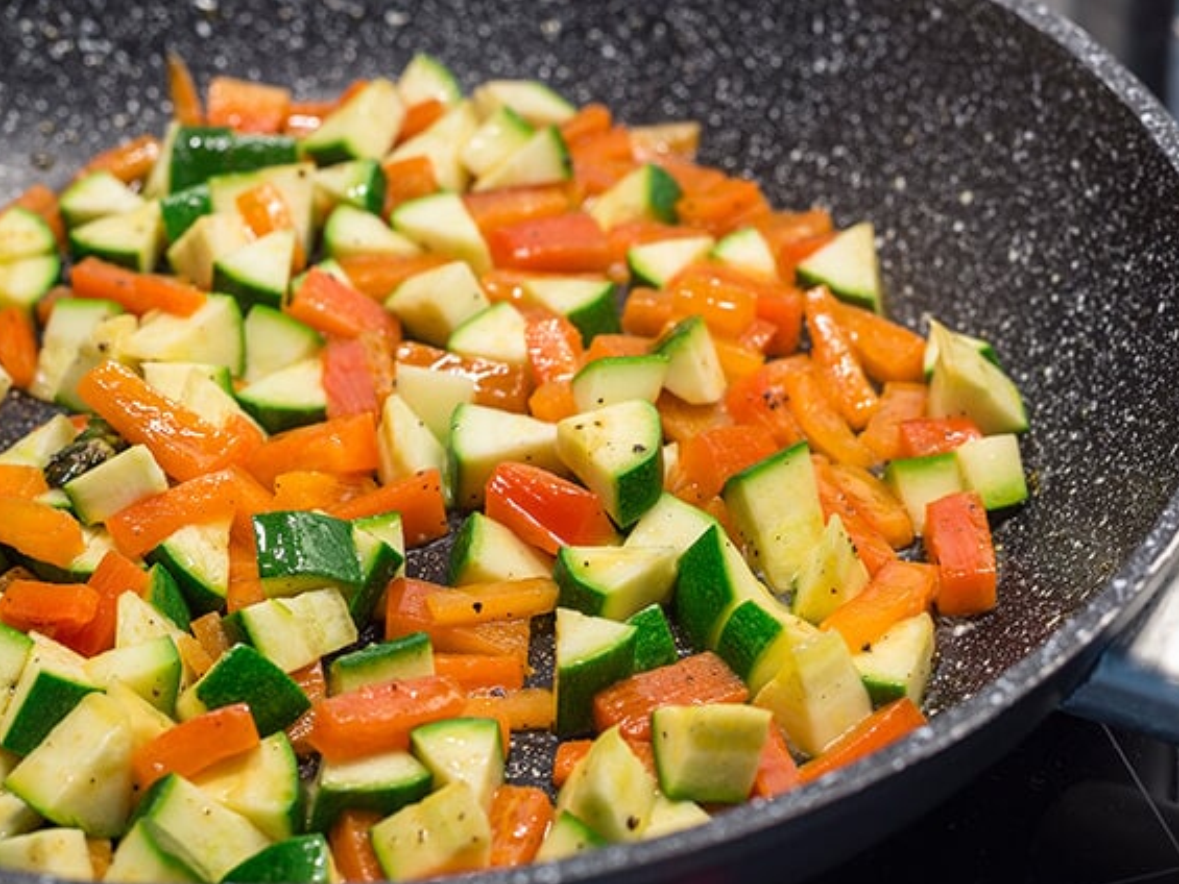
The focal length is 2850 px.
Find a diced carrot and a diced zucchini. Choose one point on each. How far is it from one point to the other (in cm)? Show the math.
Diced carrot: pixel (163, 424), depth ≈ 47.2 cm
Diced zucchini: pixel (777, 513), depth ≈ 46.0 cm
Gap across the image ≈ 10.2 cm
Depth gap = 47.2 − 46.0 = 1.2 cm
Straight-line distance = √(gap across the image² + depth gap²) = √(10.2² + 1.2²) = 10.3 cm
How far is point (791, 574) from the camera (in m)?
0.46
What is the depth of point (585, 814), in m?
0.42
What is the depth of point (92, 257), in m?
0.52
